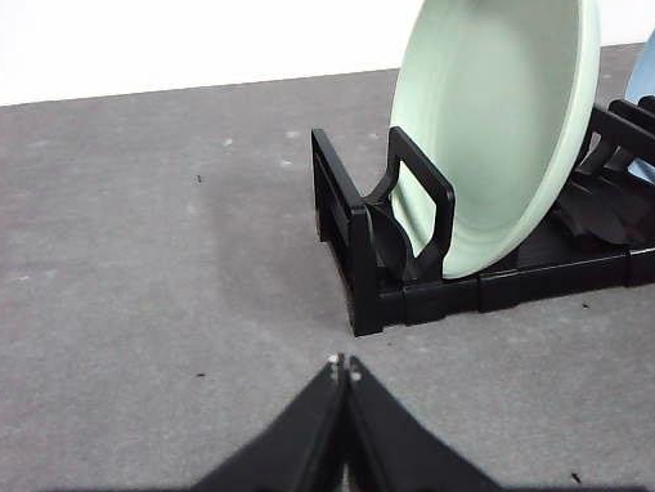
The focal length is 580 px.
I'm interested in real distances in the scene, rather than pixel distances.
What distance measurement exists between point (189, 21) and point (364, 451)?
2.345 feet

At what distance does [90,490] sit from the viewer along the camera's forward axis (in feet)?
0.816

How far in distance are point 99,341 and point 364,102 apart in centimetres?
43.3

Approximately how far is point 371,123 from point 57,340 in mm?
384

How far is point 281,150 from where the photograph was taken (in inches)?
22.07

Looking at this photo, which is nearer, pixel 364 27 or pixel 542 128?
pixel 542 128

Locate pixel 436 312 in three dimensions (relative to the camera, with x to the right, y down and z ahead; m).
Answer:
(0.062, 0.038, 0.329)

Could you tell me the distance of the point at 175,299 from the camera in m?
0.362

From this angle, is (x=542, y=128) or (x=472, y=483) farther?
(x=542, y=128)

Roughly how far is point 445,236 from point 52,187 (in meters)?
0.362

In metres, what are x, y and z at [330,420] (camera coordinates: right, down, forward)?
(0.000, 0.030, 0.099)

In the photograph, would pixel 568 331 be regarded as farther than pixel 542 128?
Yes

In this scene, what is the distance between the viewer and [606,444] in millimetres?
253

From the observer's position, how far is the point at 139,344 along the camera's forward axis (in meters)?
0.327

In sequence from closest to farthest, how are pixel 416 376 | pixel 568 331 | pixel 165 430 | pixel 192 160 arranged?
pixel 165 430 → pixel 416 376 → pixel 568 331 → pixel 192 160

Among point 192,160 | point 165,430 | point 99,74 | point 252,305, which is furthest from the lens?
point 99,74

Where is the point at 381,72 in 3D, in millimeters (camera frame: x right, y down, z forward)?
(70, -225, 762)

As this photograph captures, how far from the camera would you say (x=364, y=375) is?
117 mm

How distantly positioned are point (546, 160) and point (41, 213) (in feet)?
1.254

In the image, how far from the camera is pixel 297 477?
0.080 metres

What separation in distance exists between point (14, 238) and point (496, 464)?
36.9 cm

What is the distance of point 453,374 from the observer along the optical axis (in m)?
0.295

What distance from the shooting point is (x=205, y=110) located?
67.0 cm
